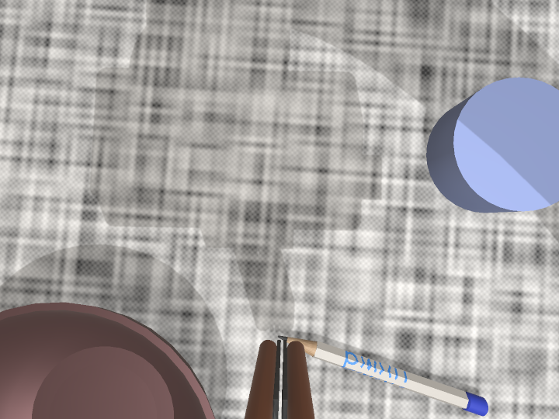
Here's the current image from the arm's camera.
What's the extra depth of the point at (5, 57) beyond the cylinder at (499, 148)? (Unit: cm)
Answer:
2.6 centimeters
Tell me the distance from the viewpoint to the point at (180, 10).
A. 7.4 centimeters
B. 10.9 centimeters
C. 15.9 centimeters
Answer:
C
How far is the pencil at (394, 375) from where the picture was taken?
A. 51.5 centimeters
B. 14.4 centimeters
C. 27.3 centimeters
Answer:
B
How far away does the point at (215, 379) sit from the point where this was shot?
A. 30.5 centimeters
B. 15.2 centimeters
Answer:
B
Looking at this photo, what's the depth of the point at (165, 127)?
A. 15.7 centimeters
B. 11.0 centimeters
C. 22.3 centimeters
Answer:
A
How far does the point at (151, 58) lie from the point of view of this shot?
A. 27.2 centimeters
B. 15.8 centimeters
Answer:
B
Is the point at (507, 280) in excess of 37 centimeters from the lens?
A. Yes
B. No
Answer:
B
